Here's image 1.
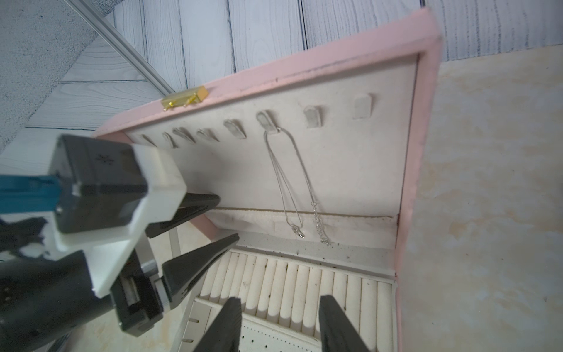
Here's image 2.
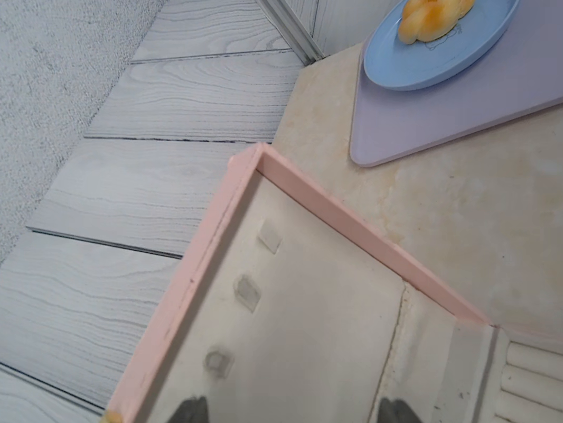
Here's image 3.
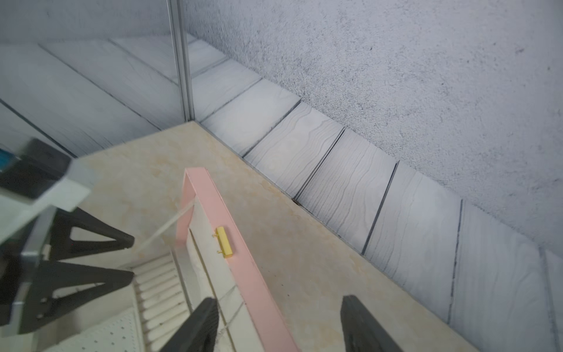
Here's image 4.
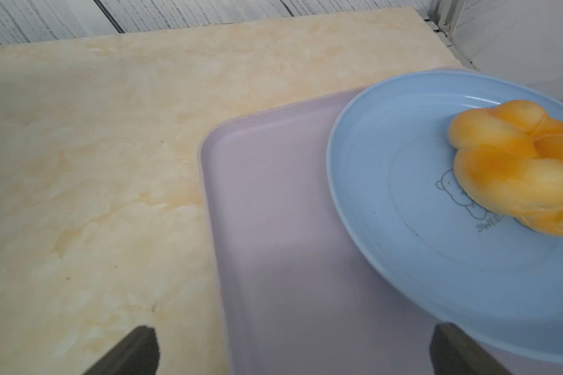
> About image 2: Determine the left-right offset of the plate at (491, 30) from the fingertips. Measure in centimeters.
The sideways correction needed to align the end effector with the plate at (491, 30) is 23.5 cm right.
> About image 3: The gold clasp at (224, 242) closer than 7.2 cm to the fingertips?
no
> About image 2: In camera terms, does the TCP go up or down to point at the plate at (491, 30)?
In the camera picture, the jaws need to travel toward the plate at (491, 30) by going up.
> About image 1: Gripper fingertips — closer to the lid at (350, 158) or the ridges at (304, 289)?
Weighing the lid at (350, 158) against the ridges at (304, 289), the one closer to the hand is the lid.
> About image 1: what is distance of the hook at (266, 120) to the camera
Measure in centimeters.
The camera sees the hook at (266, 120) at a depth of 11.5 cm.
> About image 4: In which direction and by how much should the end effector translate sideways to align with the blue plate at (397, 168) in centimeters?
In the left-right direction, the blue plate at (397, 168) is displaced from the claw by 7.3 cm right.
